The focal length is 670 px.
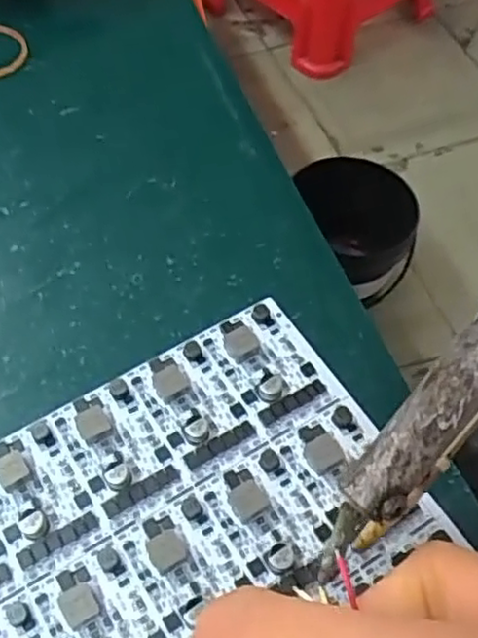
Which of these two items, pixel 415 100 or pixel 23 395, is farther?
pixel 415 100

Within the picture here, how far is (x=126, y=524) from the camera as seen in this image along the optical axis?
17.3cm

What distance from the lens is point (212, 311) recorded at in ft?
0.696

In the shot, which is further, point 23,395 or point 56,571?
point 23,395

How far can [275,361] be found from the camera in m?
0.200

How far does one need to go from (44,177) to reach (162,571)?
0.145 meters

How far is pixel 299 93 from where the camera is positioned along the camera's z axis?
147.3 cm

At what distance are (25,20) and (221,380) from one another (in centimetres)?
18.9

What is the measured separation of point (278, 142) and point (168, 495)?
1297 millimetres

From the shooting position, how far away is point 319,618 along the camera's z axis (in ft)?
0.357

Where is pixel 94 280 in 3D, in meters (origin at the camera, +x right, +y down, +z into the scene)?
(-0.047, -0.013, 0.217)

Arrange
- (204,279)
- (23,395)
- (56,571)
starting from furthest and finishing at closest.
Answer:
(204,279), (23,395), (56,571)

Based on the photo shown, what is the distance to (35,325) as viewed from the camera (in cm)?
20.7

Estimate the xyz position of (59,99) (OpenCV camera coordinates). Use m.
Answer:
(-0.070, -0.085, 0.262)

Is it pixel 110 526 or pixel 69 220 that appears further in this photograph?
pixel 69 220

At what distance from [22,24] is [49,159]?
79 millimetres

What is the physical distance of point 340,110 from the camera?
1427 millimetres

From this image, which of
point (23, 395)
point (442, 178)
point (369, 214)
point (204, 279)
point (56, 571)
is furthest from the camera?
point (442, 178)

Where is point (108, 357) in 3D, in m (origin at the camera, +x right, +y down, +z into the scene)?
(-0.040, 0.012, 0.202)

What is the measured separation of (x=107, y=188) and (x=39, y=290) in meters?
0.048

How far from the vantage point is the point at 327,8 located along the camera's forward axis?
148.1 centimetres

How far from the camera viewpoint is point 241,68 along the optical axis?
150.6cm
